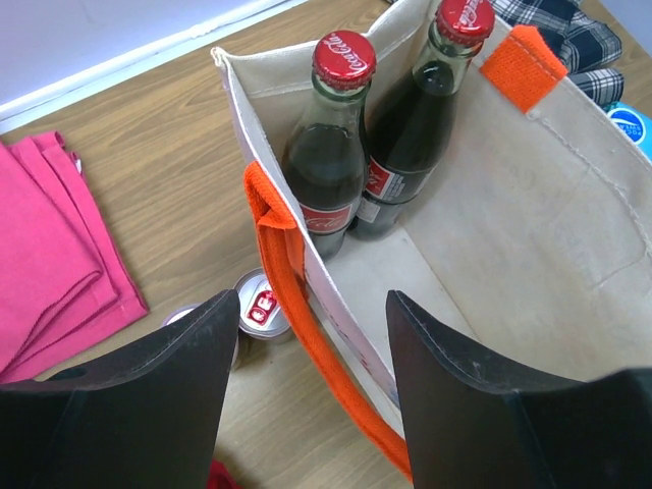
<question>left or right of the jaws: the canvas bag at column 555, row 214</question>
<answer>right</answer>
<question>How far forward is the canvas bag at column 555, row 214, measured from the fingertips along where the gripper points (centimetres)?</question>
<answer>roughly 11.0 centimetres</answer>
